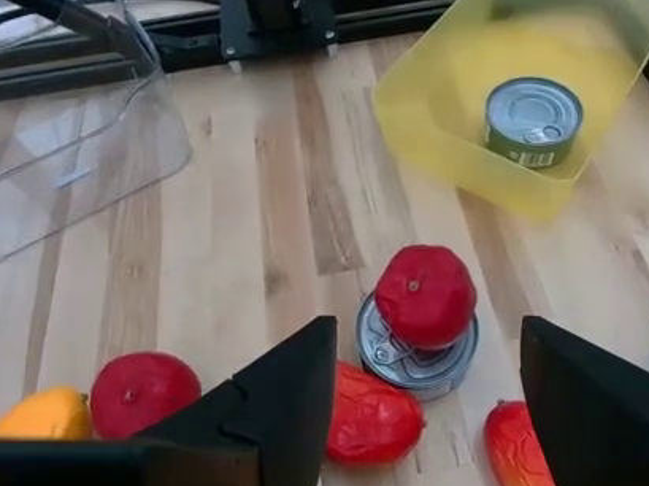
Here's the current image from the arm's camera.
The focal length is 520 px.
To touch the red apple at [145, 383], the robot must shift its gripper 16.3 cm left, 14.0 cm down and 18.3 cm forward.
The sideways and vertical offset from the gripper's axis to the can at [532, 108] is 12.5 cm right and 1.2 cm up.
